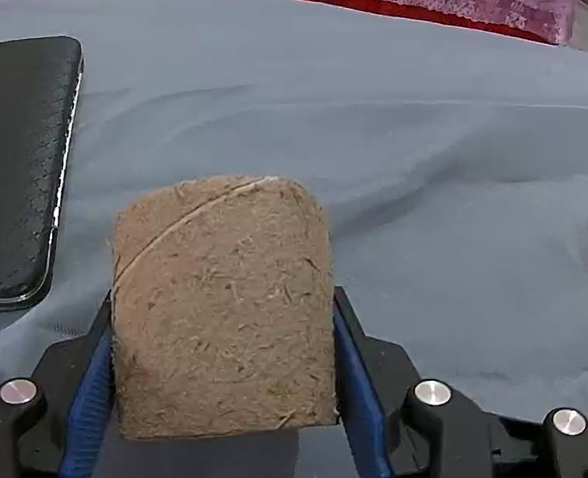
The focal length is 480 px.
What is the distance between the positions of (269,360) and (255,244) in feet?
0.079

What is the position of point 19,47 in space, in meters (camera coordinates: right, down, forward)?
(-0.140, -0.097, 0.205)

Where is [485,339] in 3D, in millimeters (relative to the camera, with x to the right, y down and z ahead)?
(71, 38, 165)

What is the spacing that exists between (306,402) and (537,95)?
0.817ft

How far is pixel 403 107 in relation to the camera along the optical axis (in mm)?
221

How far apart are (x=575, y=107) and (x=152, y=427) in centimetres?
26.7

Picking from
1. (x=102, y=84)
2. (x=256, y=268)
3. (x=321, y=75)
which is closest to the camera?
(x=256, y=268)

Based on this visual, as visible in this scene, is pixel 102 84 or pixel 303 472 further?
pixel 102 84

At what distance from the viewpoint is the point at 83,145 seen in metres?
0.190

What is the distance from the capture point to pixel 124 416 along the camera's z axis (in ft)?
0.293

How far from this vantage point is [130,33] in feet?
0.789

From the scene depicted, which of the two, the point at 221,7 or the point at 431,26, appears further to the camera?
the point at 431,26

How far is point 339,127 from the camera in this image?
0.694ft

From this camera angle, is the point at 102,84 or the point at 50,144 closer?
the point at 50,144

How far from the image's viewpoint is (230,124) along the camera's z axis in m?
0.206

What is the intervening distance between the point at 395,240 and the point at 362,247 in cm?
1.4

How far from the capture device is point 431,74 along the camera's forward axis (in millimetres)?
253

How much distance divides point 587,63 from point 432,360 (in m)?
0.289

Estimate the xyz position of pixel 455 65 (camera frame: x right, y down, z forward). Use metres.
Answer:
(0.100, -0.101, 0.264)

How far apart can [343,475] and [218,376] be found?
0.068 meters

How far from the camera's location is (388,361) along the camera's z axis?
0.301ft

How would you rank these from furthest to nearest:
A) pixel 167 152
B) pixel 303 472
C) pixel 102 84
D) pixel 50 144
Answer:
pixel 102 84, pixel 167 152, pixel 50 144, pixel 303 472

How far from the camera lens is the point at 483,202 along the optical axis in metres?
0.203
